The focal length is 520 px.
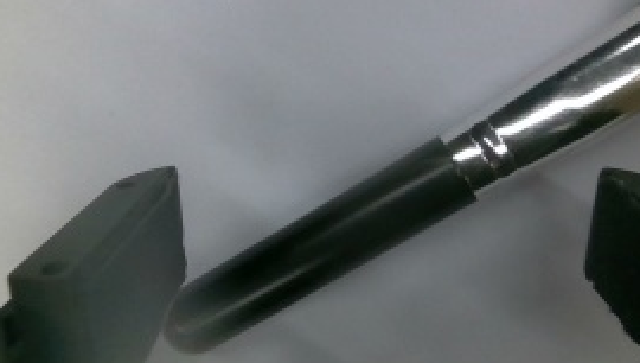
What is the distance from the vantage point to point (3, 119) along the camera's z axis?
0.14 metres

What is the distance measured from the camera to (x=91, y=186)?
0.14m

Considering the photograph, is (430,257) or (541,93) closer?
(541,93)

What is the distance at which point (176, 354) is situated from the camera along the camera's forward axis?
0.451 ft

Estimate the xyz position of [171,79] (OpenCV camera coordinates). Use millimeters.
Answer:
(-37, -26, 131)

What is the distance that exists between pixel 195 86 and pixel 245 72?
0.044 feet

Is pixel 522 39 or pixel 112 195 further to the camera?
pixel 522 39

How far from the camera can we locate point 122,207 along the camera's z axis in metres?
0.08

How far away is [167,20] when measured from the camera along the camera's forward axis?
0.13 metres

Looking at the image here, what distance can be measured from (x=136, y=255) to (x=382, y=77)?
0.07 metres

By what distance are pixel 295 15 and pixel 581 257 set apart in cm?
9.0

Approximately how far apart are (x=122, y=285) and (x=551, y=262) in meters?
0.10

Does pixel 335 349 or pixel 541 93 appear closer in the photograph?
pixel 541 93

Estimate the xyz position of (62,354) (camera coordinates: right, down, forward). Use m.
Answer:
(-0.032, 0.021, 0.066)

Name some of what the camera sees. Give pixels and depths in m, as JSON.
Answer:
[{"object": "makeup brush", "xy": [430, 186], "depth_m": 0.108}]

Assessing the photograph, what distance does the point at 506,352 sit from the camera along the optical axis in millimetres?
125

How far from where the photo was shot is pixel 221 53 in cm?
12.8

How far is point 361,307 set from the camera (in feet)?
0.42
